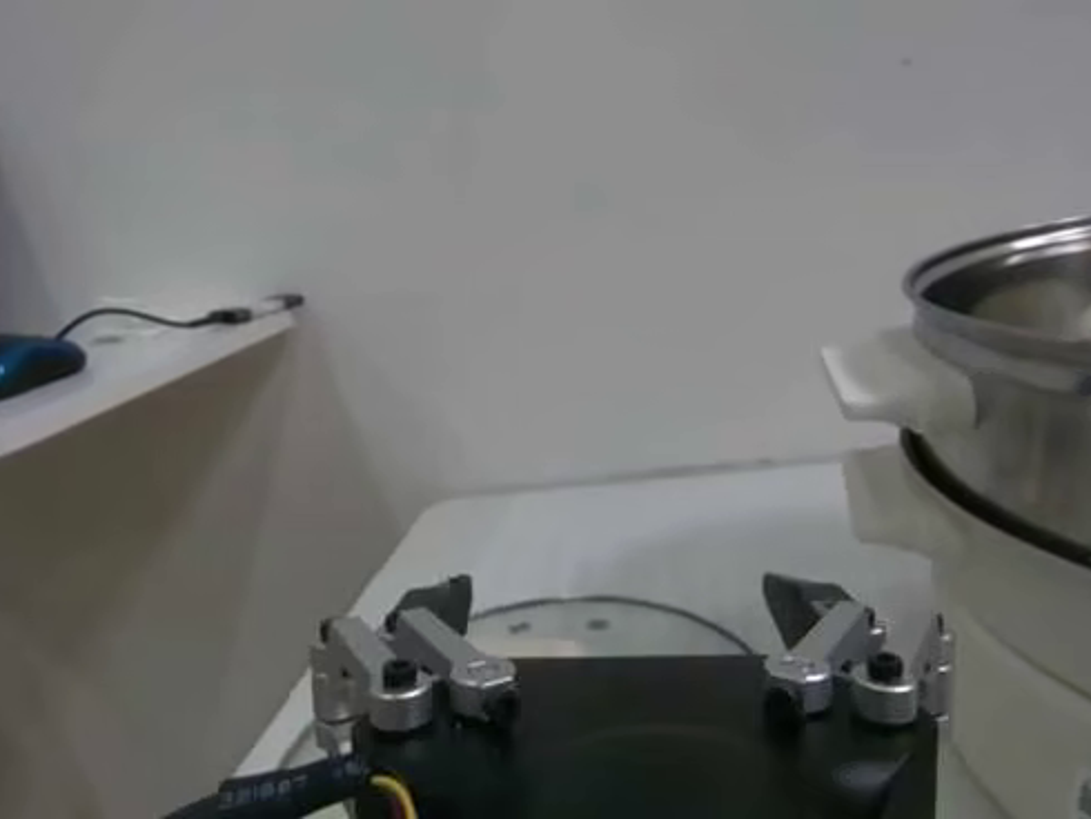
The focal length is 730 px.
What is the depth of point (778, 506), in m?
0.605
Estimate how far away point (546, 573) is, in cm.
56.5
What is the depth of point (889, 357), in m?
0.301
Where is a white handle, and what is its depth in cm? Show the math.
Pixel: (898, 388)
Endpoints: (834, 388), (965, 375)
Size in the image = √((965 - 834)² + (388 - 375)²) = 132 px
Real size ≈ 4.7 cm
Distance from the camera = focal length · real size / size in the image = 730 · 4.7 / 132 = 26.0 cm
